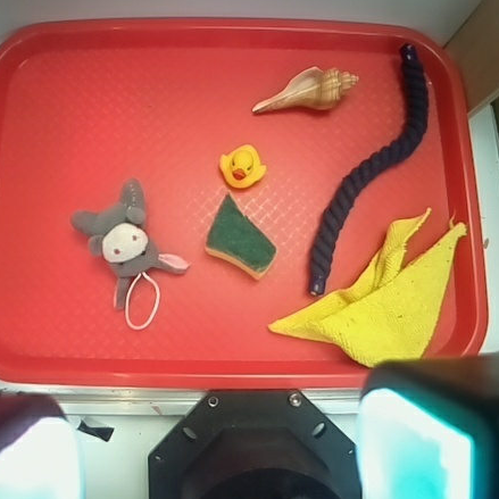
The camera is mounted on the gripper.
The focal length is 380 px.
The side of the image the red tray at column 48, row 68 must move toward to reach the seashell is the right.
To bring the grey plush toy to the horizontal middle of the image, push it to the right.
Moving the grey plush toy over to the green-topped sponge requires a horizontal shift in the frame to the right.
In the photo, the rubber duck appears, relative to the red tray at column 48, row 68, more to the right.
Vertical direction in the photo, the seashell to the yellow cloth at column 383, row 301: down.
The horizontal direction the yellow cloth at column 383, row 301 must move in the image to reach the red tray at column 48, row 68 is left.
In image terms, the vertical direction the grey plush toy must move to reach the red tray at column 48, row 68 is up.
